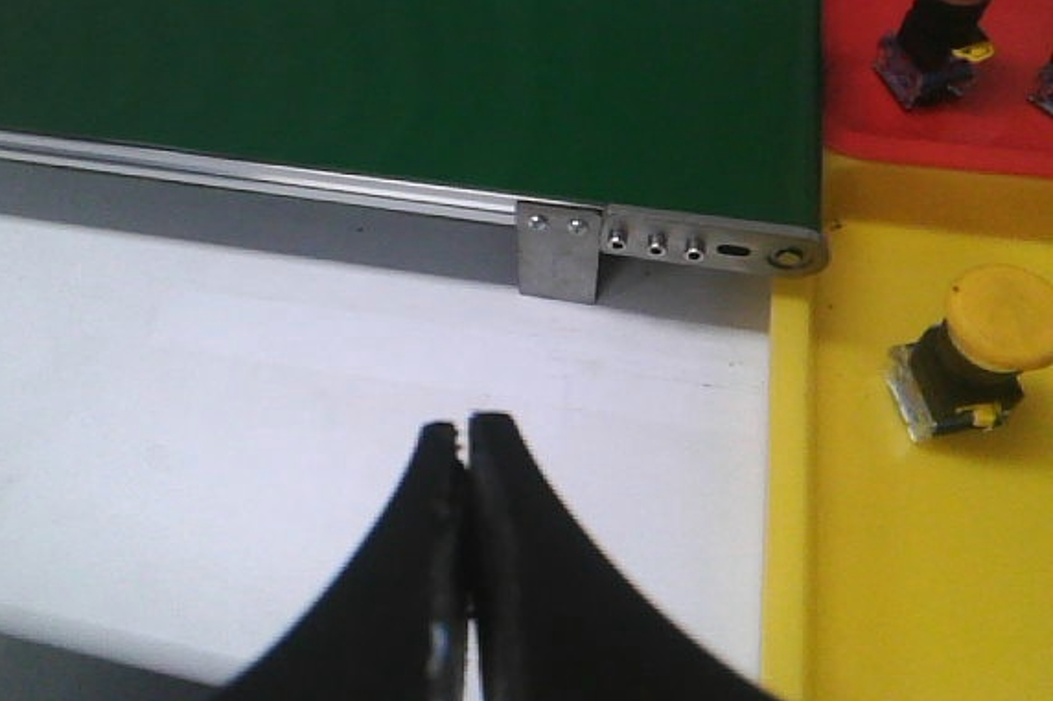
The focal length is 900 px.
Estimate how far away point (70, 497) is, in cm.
36.5
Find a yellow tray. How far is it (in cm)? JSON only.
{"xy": [908, 595], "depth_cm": 31.9}
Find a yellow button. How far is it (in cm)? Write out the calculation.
Pixel: (998, 304)
Edges: (999, 265), (999, 370)
Size in pixels = 370 − 265 = 105 px
Real size ≈ 3.6 cm
Depth = focal length × real size / size in pixels = 900 × 3.6 / 105 = 30.9 cm
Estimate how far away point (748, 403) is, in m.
0.364
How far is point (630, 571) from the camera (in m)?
0.334
